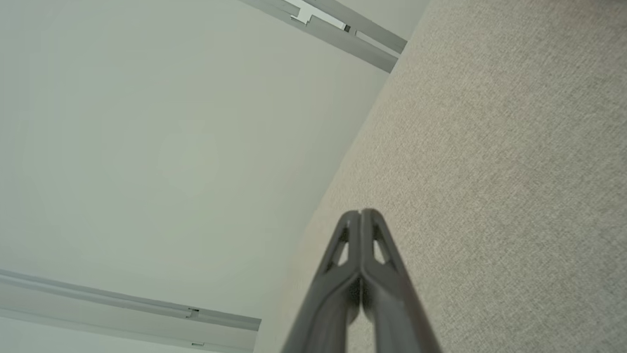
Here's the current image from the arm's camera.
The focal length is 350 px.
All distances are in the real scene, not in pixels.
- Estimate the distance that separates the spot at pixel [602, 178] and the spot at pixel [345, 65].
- 0.684 metres
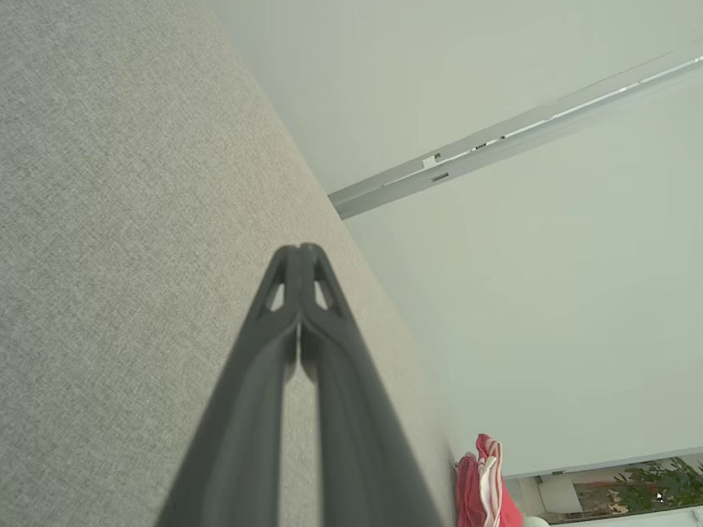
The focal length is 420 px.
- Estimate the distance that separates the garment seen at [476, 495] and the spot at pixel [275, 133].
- 0.513 metres
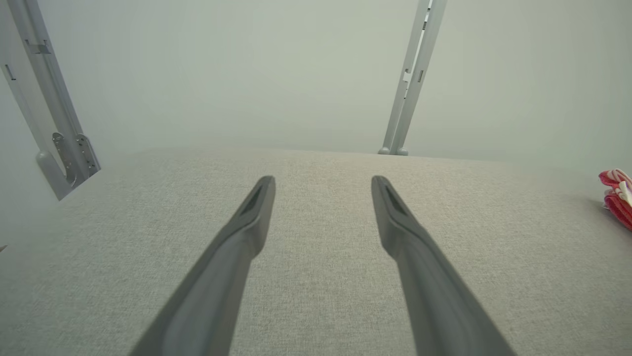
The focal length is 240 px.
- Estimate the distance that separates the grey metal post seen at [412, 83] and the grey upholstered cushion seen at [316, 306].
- 0.711 metres
